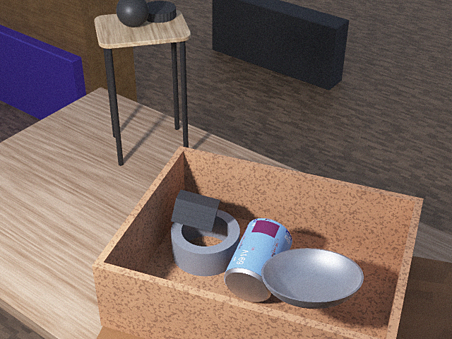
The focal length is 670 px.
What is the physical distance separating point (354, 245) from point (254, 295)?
21.5 cm

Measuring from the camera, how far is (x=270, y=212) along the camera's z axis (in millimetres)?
1121

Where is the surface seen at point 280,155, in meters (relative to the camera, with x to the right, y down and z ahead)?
(0.199, -0.050, 2.444)

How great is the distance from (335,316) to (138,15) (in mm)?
591

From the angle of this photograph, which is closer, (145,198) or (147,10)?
(145,198)

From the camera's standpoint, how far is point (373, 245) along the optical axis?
1.086m

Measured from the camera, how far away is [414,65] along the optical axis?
9.894 feet

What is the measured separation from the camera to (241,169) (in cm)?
109.1

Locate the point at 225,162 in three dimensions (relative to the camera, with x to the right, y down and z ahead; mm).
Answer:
(-1, -12, 1093)

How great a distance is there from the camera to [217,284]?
1.030m

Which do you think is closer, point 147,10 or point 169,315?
point 169,315

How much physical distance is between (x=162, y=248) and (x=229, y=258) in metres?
0.121

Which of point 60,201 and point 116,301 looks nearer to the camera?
point 116,301

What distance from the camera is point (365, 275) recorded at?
1048 mm

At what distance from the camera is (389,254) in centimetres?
108.5

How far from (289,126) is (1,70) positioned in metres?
1.140

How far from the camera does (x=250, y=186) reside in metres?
1.104
